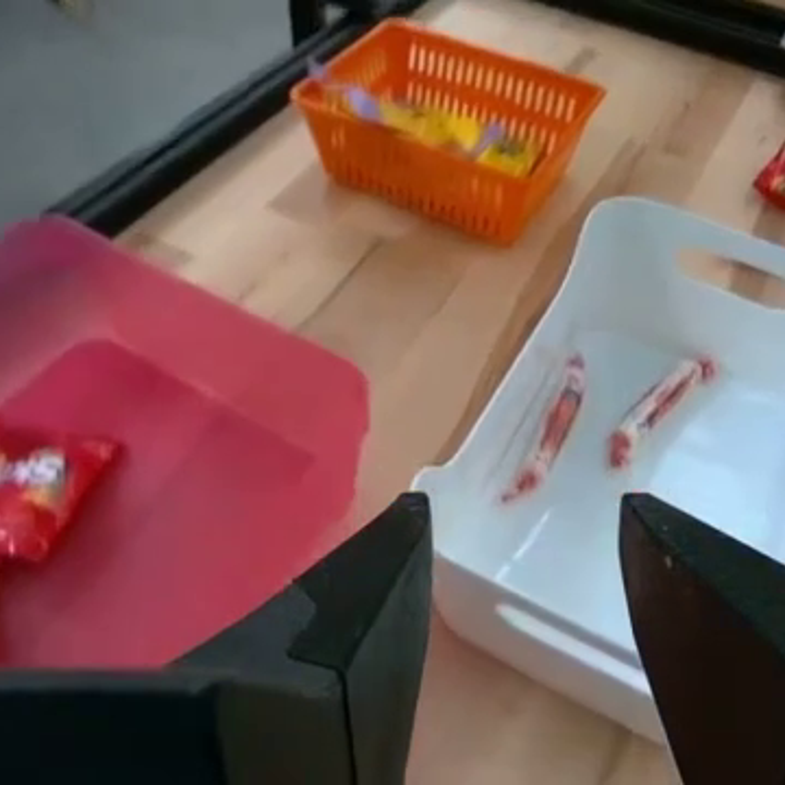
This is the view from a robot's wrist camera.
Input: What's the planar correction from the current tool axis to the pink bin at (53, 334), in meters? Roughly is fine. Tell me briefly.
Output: Shift 0.21 meters left and 0.03 meters down.
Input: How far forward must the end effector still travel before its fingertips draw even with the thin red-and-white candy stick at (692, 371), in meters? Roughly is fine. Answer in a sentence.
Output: To be level with the thin red-and-white candy stick at (692, 371), the gripper must still advance 0.23 meters.
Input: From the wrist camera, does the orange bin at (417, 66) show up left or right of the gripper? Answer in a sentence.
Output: In the photo, the orange bin at (417, 66) is found to the left of the gripper.
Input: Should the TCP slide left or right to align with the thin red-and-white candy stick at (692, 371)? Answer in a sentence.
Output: From the hand's current position, the thin red-and-white candy stick at (692, 371) is to the right.
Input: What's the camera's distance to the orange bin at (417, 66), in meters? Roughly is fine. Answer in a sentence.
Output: Seen from the camera, the orange bin at (417, 66) lies at a depth of 0.46 meters.
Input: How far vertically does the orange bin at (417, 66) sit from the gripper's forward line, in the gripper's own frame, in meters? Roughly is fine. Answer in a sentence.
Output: In the gripper's frame, the orange bin at (417, 66) sits relative to its pointing line, up or down, at 0.10 meters up.
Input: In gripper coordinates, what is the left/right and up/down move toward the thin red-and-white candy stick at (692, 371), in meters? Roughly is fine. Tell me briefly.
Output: It's 0.10 meters right and 0.05 meters down.
